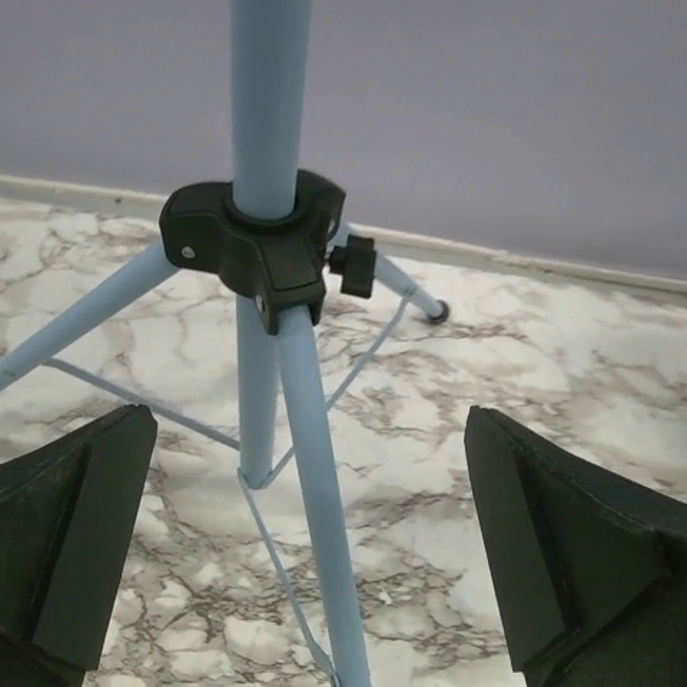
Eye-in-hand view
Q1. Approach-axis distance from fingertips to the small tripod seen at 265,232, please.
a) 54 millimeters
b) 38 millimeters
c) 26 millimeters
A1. a) 54 millimeters

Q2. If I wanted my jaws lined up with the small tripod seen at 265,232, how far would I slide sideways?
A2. 13 millimeters to the left

